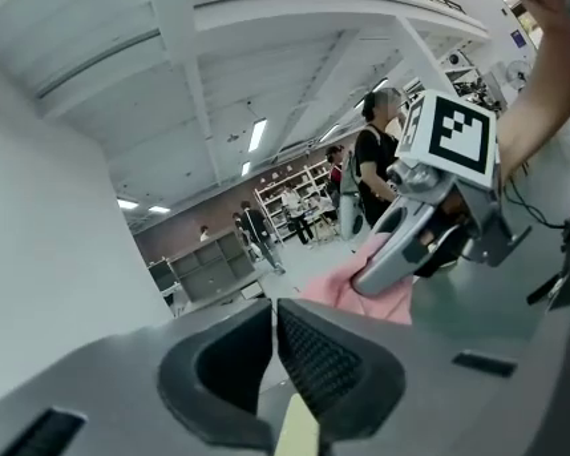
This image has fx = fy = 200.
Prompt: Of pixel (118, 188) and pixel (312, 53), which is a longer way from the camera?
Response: Pixel (118, 188), it's more distant.

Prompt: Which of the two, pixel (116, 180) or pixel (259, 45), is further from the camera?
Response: Pixel (116, 180), by depth.

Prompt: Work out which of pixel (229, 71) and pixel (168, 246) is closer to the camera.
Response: Pixel (229, 71) is the nearer one.

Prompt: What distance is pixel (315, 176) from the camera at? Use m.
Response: I'd estimate 4.63 metres.

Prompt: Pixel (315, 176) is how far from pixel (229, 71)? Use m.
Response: About 3.21 metres, straight-line.

